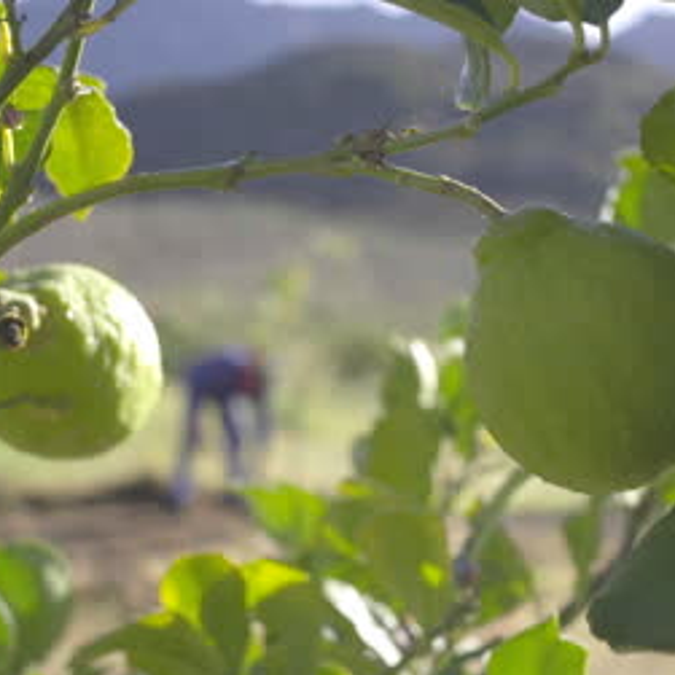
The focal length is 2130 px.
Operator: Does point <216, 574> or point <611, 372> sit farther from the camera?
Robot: point <216, 574>
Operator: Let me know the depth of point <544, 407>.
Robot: roughly 57.7cm
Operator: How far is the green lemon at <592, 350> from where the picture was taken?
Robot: roughly 57.5cm
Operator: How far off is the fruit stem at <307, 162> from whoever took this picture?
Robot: roughly 57.3cm
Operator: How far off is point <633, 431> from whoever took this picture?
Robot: roughly 57.9cm
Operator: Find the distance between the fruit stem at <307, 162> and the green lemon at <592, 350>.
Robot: roughly 9.2cm
